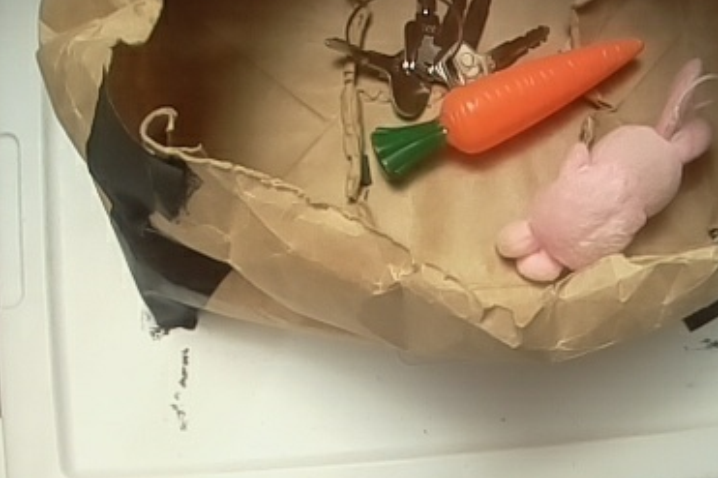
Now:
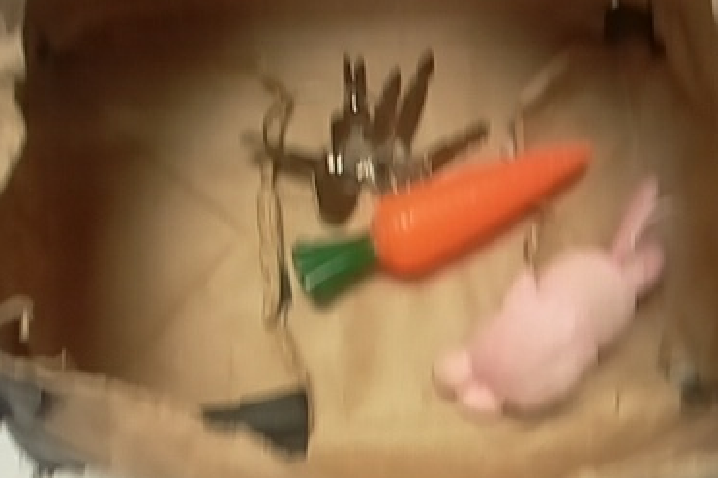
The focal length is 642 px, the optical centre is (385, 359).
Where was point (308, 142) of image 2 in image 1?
[385, 48]
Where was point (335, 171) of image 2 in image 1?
[409, 67]
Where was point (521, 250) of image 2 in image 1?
[578, 136]
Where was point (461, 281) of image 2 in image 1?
[523, 166]
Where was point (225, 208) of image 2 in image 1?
[313, 104]
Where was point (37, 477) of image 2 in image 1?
[156, 331]
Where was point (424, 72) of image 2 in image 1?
out of view
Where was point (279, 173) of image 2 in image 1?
[360, 77]
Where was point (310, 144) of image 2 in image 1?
[387, 49]
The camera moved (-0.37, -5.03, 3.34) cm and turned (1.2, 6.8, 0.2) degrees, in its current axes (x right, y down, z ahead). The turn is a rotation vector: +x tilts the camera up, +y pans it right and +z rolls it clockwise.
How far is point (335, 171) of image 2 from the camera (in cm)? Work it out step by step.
Same point in image 1: (409, 67)
Lens distortion: small
Without the rotation = (409, 67) rotated by (-1.2, -6.8, -0.2) degrees = (332, 82)
Disparity in y = 82 - 171 = -89 px
Pixels from centre = 82 - 359 = -277 px
Depth = (focal length * move down - pixels from centre * move ahead) / disparity = (642 * (-5.03) - (-277) * 3.34) / (-89) = (-3229.26 - (-925.18)) / (-89) = -2304.08 / (-89) = 25.9 cm
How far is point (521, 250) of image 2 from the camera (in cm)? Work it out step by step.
Same point in image 1: (578, 136)
Lens distortion: small
Without the rotation = (578, 136) rotated by (-1.2, -6.8, -0.2) degrees = (496, 156)
Disparity in y = 156 - 250 = -94 px
Pixels from centre = 156 - 359 = -203 px
Depth = (focal length * move down - pixels from centre * move ahead) / disparity = (642 * (-5.03) - (-203) * 3.34) / (-94) = (-3229.26 - (-678.02)) / (-94) = -2551.24 / (-94) = 27.1 cm
